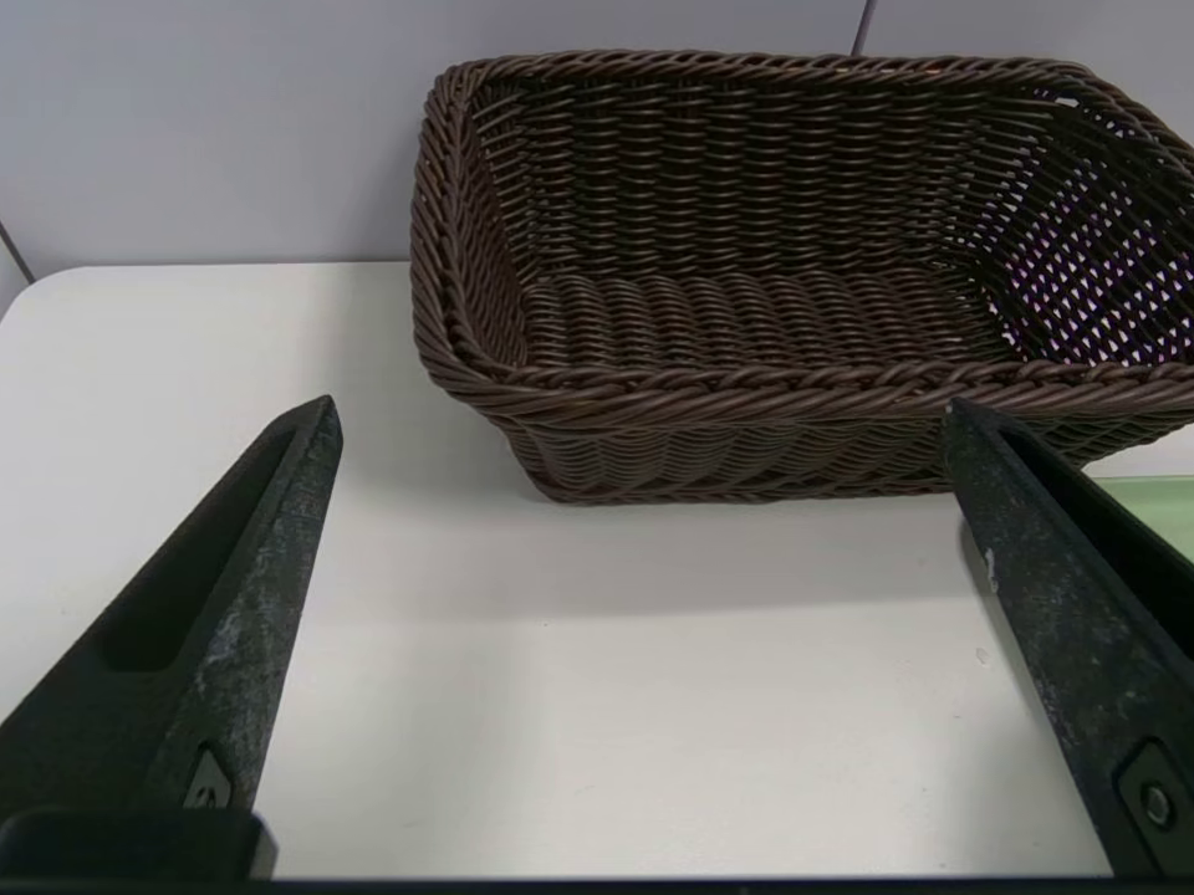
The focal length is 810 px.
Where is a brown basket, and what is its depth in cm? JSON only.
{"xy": [754, 250], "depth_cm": 39.3}
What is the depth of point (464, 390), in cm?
22.7
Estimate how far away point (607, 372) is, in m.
0.230
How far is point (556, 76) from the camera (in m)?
0.332
